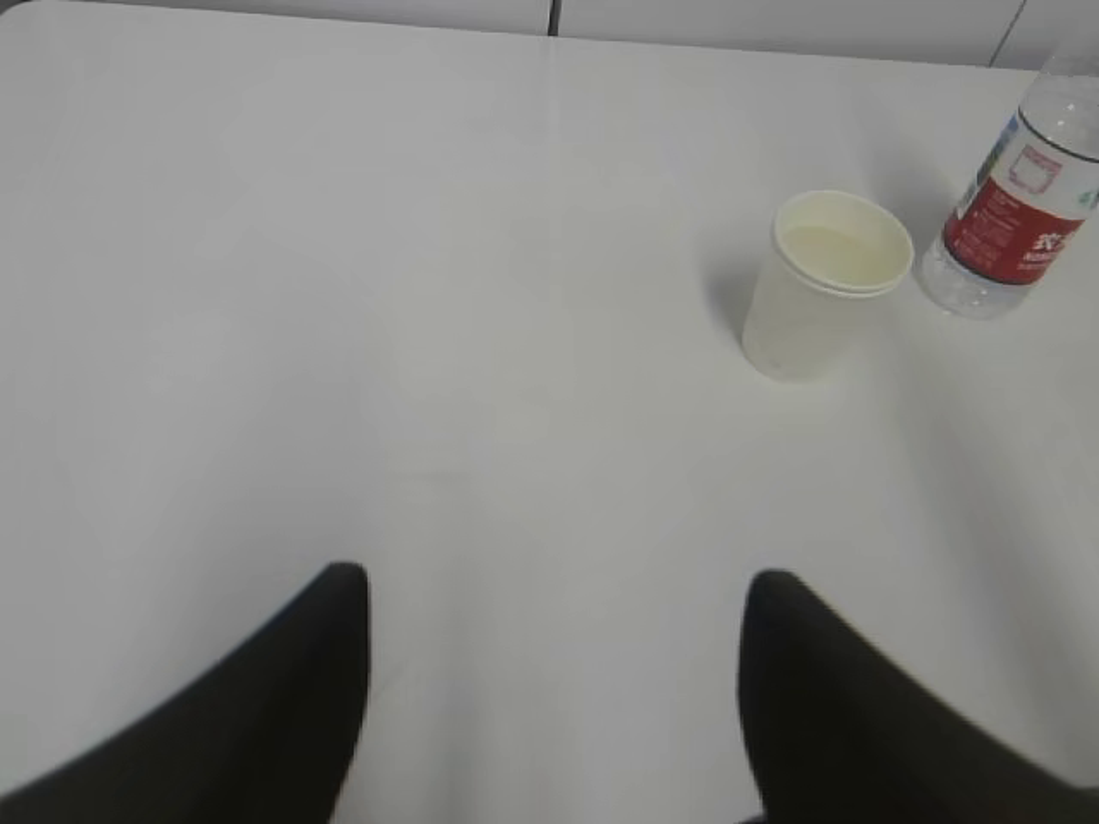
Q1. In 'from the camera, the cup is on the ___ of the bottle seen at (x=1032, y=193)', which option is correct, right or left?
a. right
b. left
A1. b

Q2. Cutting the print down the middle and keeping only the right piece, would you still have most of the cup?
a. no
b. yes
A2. b

